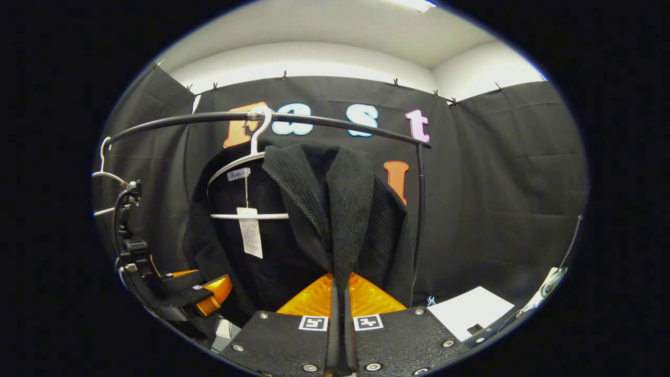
**Question:** What depth would a depth sensor at the camera report for point (370, 248) (centimetres)? Answer in JSON.
**Answer:** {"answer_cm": 20.0}

**Question:** What depth would a depth sensor at the camera report for point (435, 225) (centimetres)? Answer in JSON.
**Answer:** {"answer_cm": 107.3}

**Question:** What depth would a depth sensor at the camera report for point (258, 155) (centimetres)? Answer in JSON.
**Answer:** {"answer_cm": 23.6}

**Question:** What depth would a depth sensor at the camera report for point (263, 274) (centimetres)? Answer in JSON.
**Answer:** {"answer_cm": 26.6}

**Question:** What depth would a depth sensor at the camera report for point (263, 195) (centimetres)? Answer in JSON.
**Answer:** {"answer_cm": 25.3}

**Question:** What depth would a depth sensor at the camera report for point (245, 248) (centimetres)? Answer in JSON.
**Answer:** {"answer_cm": 27.1}

